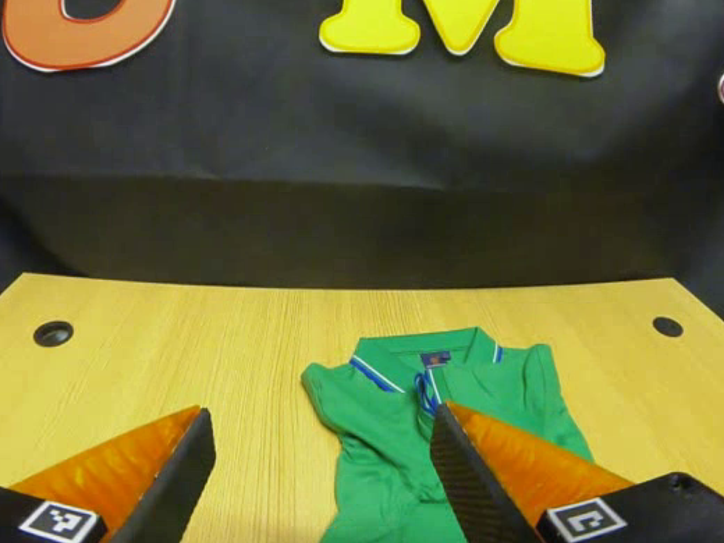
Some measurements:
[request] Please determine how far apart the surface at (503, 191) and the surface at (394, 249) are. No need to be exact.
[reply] 16cm
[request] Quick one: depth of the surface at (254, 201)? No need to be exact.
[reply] 50cm
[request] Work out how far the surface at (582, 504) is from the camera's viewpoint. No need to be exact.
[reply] 8cm
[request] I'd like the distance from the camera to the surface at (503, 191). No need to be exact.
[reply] 52cm
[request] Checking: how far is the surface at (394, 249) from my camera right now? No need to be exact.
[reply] 56cm
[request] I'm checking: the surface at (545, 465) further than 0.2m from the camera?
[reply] No
